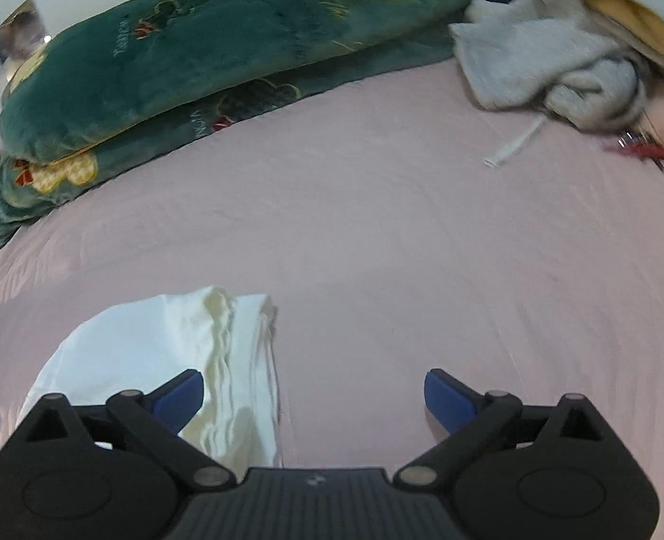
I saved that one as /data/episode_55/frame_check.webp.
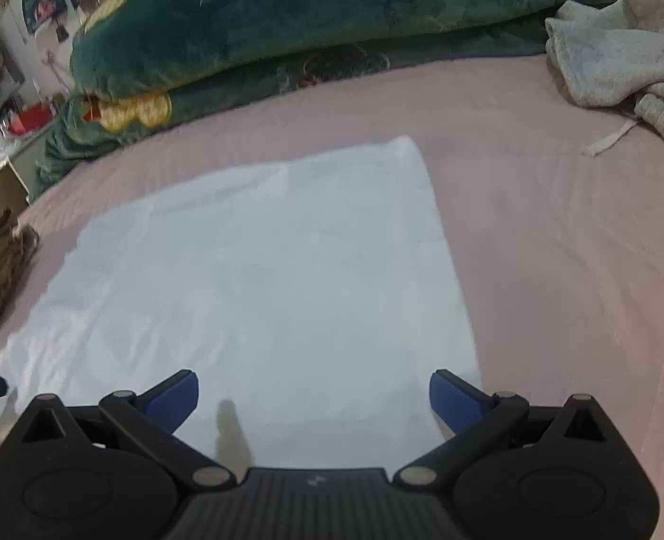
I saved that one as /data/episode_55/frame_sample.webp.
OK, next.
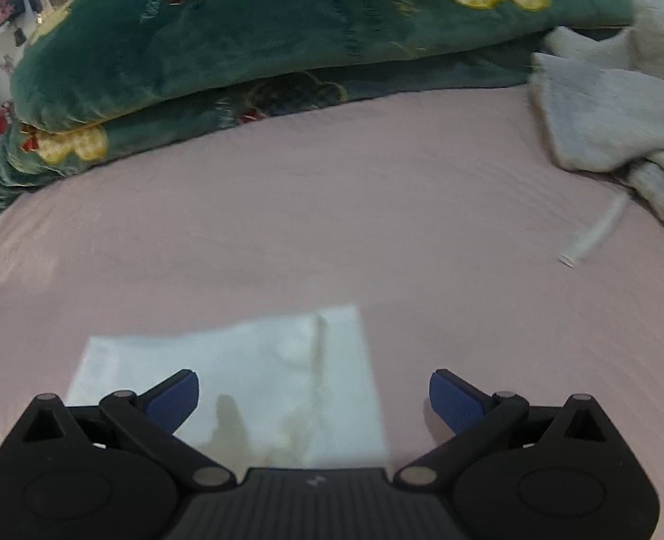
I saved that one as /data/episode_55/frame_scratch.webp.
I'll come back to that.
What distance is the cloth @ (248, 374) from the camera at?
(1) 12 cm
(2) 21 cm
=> 2
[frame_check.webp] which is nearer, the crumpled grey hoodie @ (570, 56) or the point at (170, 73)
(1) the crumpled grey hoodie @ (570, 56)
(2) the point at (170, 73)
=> 1
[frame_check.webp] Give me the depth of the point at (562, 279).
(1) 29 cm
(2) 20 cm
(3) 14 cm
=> 2
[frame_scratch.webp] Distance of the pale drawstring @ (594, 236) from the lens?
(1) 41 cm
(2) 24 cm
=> 2
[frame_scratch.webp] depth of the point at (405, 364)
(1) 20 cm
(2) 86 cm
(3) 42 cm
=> 1
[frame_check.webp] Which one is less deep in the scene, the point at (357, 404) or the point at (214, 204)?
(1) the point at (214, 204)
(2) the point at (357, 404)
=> 2
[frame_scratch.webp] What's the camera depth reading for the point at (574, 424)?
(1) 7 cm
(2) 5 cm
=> 1
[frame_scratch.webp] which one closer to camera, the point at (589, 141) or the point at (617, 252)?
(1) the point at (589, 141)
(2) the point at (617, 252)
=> 2
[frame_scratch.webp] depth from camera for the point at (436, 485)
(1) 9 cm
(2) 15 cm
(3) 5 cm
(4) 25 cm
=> 3
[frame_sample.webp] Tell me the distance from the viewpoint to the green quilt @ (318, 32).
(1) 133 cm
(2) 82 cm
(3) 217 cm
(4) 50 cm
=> 4
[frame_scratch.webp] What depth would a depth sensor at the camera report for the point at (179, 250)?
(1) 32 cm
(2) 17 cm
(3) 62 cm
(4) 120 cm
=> 1
